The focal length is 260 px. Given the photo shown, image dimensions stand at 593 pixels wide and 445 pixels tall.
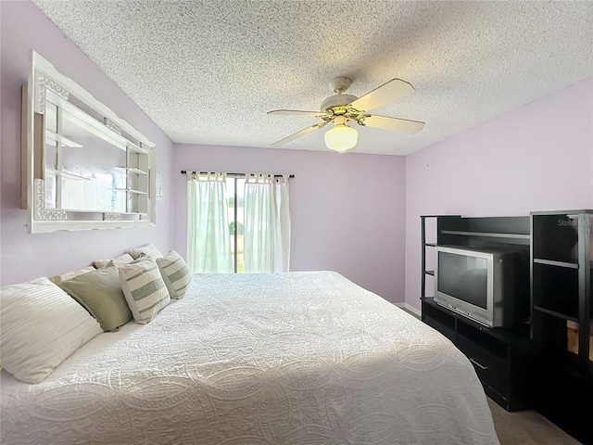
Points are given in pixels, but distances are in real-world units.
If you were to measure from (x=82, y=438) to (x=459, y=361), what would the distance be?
5.14 ft

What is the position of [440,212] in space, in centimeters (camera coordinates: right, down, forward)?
(188, -13, 336)

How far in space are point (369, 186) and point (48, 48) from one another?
365cm

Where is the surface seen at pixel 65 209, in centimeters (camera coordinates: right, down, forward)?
(-128, -7, 143)

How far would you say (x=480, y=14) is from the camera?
4.18 feet

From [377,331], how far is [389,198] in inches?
119

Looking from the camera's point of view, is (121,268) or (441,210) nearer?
(121,268)

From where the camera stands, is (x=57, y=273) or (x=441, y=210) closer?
(x=57, y=273)

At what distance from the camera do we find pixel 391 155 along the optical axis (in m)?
4.09

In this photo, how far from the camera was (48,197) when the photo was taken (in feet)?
4.34

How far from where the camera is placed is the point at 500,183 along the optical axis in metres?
2.52

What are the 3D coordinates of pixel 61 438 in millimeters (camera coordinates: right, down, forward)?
(-802, 739, 877)

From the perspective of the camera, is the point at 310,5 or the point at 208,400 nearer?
the point at 208,400

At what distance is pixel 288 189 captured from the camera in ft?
12.4

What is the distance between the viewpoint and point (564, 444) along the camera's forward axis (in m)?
1.57

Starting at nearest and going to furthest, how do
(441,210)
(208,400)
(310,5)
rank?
(208,400), (310,5), (441,210)

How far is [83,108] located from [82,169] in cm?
39

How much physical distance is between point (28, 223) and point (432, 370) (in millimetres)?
1980

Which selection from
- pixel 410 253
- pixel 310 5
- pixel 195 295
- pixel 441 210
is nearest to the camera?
pixel 310 5

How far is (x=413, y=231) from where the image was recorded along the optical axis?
12.8 ft

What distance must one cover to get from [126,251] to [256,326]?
1521mm

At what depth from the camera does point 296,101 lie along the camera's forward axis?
2219mm

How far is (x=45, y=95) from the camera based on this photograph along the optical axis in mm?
1267
